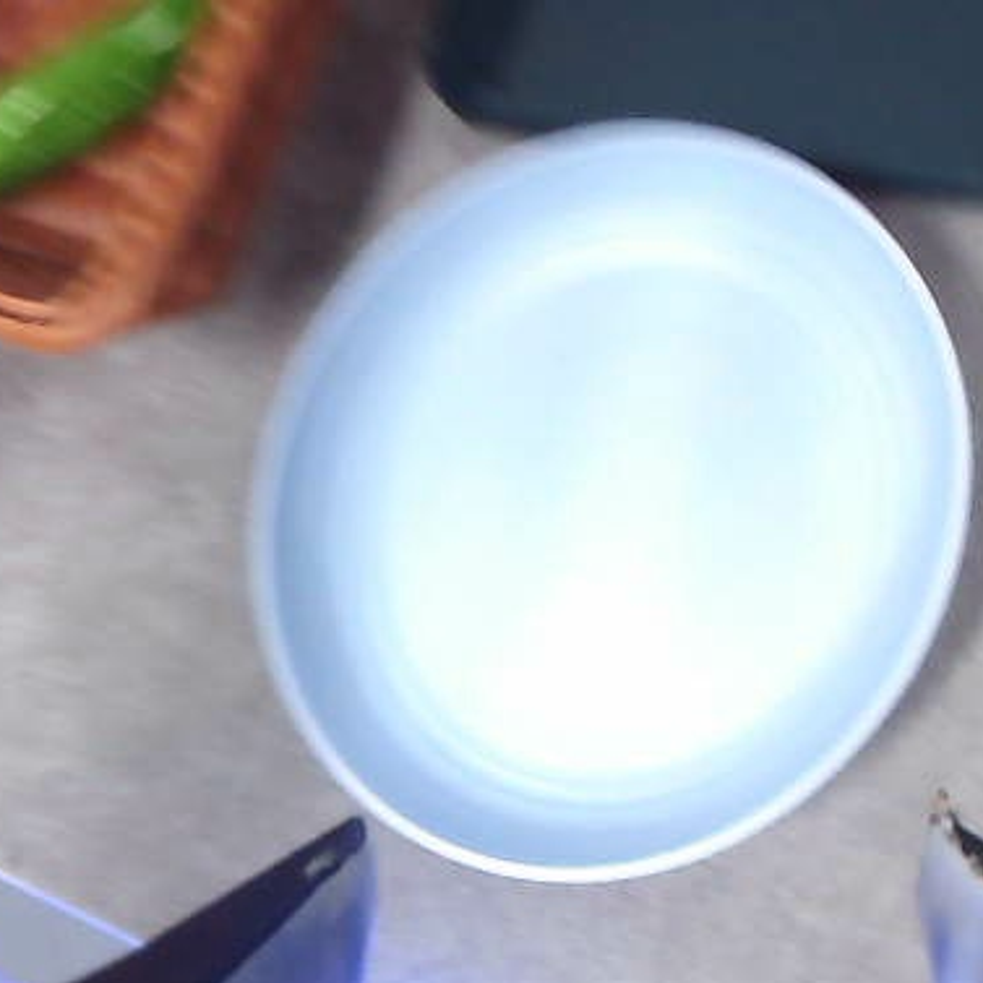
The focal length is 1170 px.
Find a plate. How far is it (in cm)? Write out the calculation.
Position in the image: (608, 494)
Opposite edges: (455, 859), (766, 150)
Size in pixels = √((766 - 455)² + (859 - 150)²) = 774 px
Actual size ≈ 19.7 cm
Distance = focal length · actual size / size in pixels = 1170 · 19.7 / 774 = 29.8 cm
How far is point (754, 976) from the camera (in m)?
0.294
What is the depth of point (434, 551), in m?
0.348
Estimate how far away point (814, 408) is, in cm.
31.4
